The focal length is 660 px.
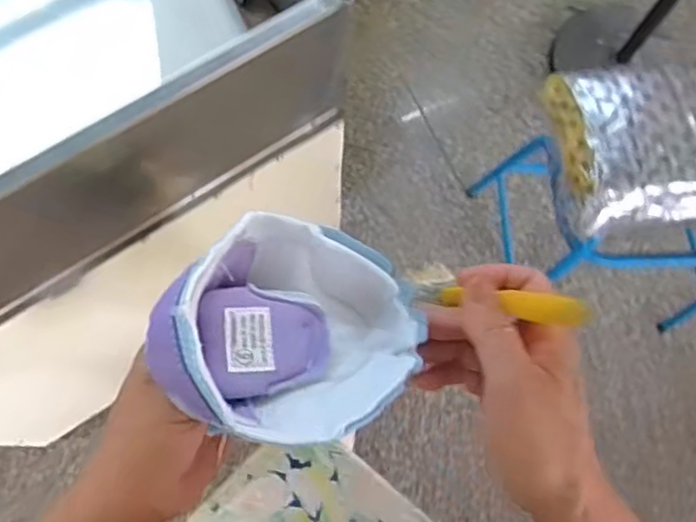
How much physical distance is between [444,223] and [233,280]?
1.268 m

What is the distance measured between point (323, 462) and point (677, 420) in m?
0.999

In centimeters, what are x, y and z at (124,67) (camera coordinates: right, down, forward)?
(-28.1, -24.4, 83.8)

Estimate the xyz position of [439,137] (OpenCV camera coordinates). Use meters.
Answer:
(0.230, -0.312, 1.674)

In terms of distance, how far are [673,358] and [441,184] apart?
67.5cm

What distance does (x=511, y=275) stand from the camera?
1.212ft

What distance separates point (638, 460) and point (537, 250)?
52.4cm

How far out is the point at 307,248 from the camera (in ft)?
1.194

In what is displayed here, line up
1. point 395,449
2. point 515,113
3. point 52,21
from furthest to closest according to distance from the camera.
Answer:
point 515,113
point 395,449
point 52,21

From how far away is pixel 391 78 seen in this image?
172.0 centimetres

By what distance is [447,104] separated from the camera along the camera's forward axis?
1695mm

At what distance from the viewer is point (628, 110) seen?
921 millimetres

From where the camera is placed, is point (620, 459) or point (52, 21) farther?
point (620, 459)

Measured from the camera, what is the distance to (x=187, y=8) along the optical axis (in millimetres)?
836

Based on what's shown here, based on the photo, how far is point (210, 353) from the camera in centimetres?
33.5

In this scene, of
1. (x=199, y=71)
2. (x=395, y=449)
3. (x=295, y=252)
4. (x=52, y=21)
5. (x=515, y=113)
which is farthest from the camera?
(x=515, y=113)

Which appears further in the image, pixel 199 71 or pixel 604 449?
pixel 604 449

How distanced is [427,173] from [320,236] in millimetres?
1316

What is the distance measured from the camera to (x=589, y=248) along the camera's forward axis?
38.68 inches

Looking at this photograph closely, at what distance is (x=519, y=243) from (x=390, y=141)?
16.15 inches

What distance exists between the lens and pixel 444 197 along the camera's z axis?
161.8 centimetres

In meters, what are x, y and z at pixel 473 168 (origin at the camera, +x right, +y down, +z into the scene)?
(0.324, -0.240, 1.714)
